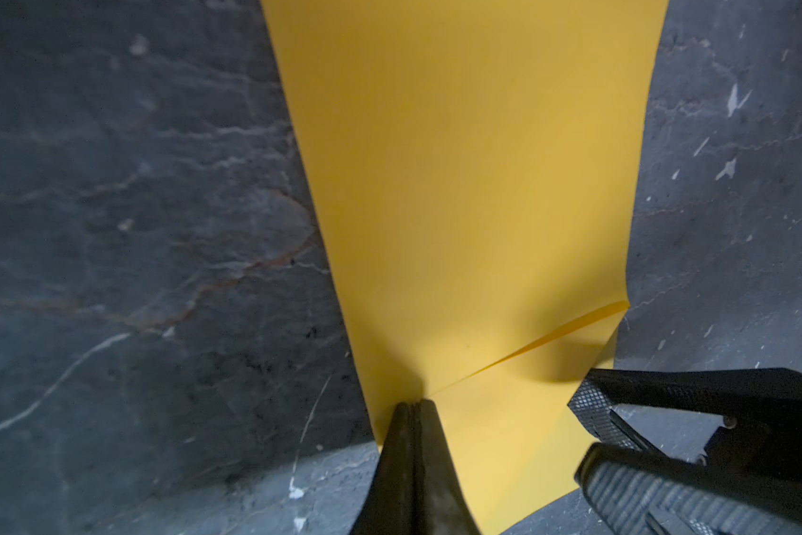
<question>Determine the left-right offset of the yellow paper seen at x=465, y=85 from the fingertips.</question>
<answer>1.2 centimetres to the right</answer>
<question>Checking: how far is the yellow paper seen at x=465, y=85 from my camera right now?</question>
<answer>7.0 centimetres</answer>
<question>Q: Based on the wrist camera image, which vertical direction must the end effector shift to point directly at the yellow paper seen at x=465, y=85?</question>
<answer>up</answer>
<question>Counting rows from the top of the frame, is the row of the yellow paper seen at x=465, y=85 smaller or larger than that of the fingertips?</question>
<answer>smaller</answer>
